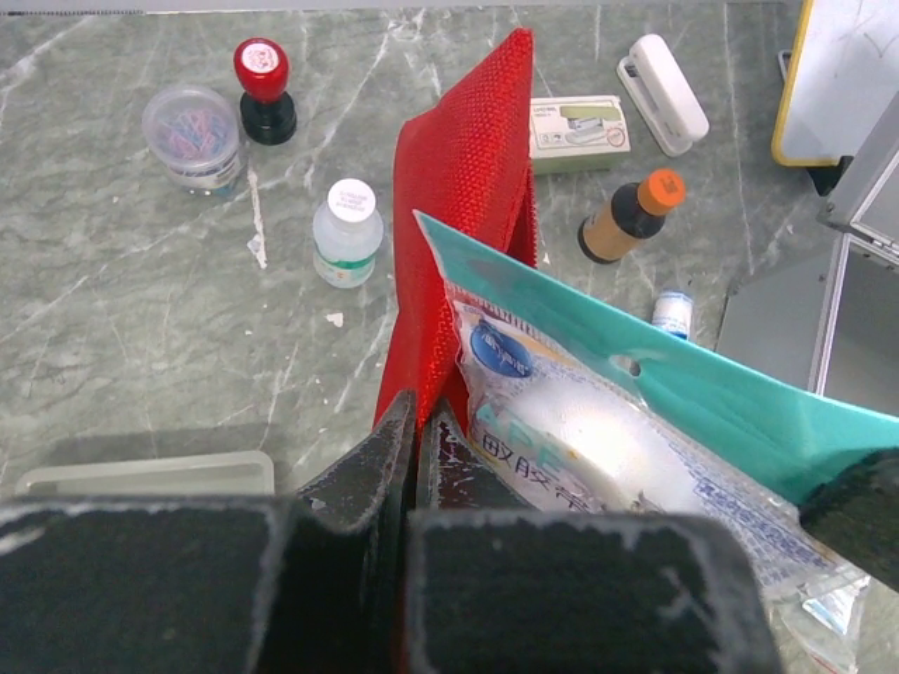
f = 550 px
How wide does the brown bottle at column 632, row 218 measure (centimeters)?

4.1 cm wide.

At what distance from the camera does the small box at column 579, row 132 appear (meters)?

0.452 m, roughly.

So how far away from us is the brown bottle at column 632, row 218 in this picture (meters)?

0.405 m from the camera.

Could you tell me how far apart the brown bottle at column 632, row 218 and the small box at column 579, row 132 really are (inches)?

3.9 in or so.

